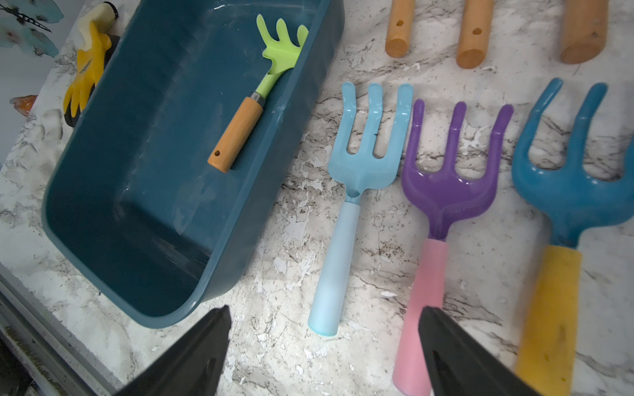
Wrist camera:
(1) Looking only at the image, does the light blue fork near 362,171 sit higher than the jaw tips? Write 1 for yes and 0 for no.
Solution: 1
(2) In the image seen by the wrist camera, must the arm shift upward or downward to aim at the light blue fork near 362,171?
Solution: Up
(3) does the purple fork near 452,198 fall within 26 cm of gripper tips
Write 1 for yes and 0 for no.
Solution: 1
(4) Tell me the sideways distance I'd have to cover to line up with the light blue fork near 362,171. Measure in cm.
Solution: 4 cm right
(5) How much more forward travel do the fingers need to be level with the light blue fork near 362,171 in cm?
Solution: 13 cm
